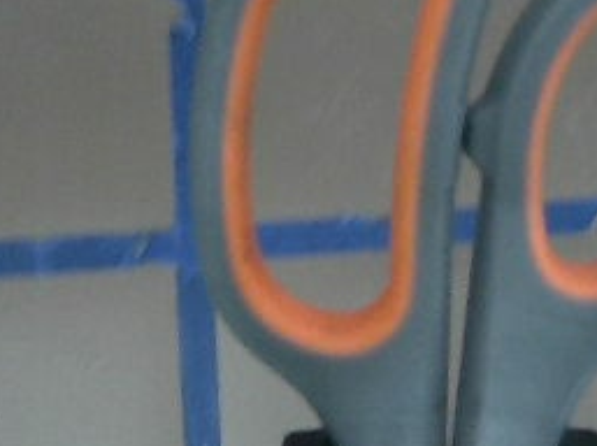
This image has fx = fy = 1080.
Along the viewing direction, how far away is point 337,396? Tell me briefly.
Seen from the camera, point 337,396 lies at a depth of 14.7 cm.
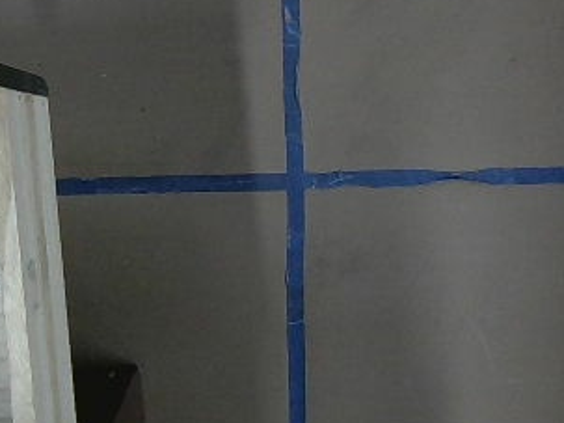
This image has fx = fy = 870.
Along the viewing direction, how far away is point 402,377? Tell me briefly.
Seen from the camera, point 402,377 lies at a depth of 52.1 cm.
